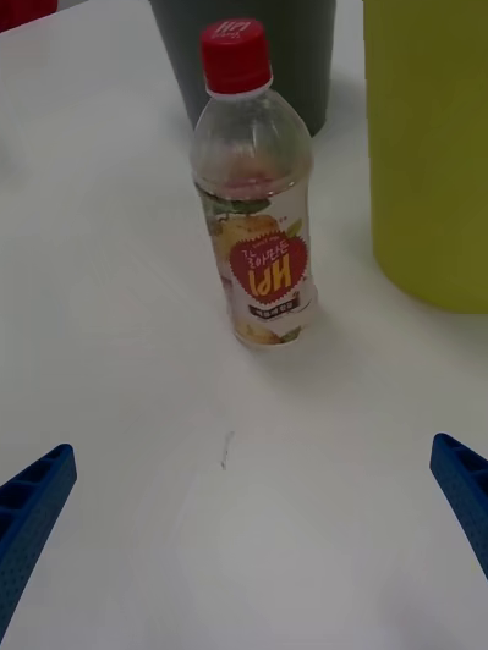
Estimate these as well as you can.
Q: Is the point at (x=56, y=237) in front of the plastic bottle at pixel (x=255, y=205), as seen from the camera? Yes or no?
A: no
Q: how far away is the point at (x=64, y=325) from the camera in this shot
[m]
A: 0.393 m.
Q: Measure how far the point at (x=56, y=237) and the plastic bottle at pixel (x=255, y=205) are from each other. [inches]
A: It's about 11.4 in.
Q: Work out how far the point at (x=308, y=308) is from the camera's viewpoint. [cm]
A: Close to 33.8 cm.
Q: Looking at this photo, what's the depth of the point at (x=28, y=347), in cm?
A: Around 37.9 cm.
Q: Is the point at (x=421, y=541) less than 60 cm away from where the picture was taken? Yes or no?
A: yes
